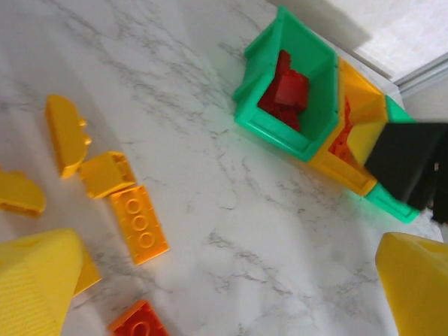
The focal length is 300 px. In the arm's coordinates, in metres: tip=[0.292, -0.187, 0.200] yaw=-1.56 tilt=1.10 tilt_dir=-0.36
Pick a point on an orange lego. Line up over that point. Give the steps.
Orange lego: pixel (132, 206)
Going straight down, the gripper lands at: (104, 273)
Offset right in the image ≈ 0.020 m
Offset up in the image ≈ 0.058 m
Image right, in the arm's axes = (cos(yaw), sin(yaw)) = (cos(-1.56), sin(-1.56)) = (0.011, -1.000)
Image up, in the arm's axes = (-sin(yaw), cos(yaw)) = (1.000, 0.011)
Move = offset right * image right + offset up * image up = 0.020 * (0.011, -1.000) + 0.058 * (1.000, 0.011) = (0.058, -0.019) m
Target = tip + move = (0.292, -0.187) + (0.058, -0.019) = (0.350, -0.206) m
Distance to move = sqrt(0.058^2 + (-0.019)^2) = 0.061 m
Lined up before moving (within 0.02 m)? 0.061 >= 0.02, so no
